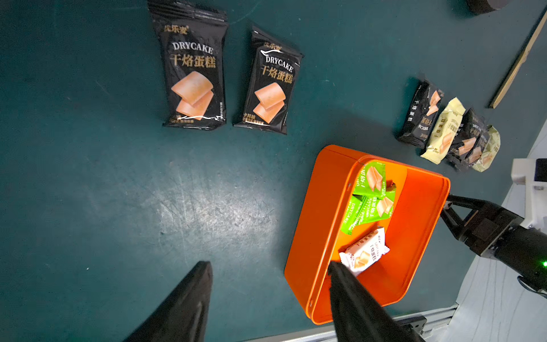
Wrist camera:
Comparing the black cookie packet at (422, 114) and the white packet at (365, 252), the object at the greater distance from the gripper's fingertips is the black cookie packet.
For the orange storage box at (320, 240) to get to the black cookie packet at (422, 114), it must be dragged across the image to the right.
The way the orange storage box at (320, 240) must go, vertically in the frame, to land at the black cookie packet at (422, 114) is up.
